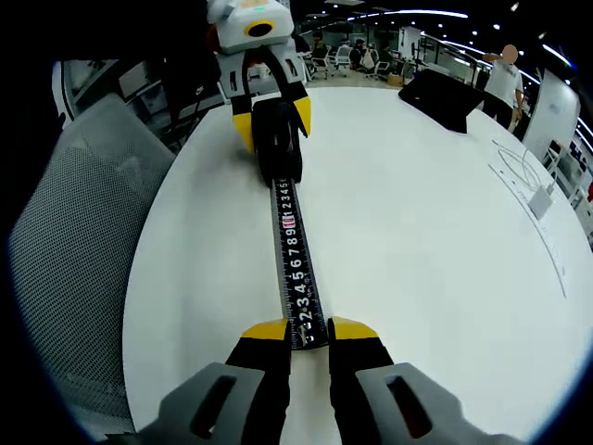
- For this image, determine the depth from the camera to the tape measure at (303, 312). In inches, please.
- 4.8 inches.
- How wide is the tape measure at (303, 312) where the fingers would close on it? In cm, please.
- 2.5 centimeters.
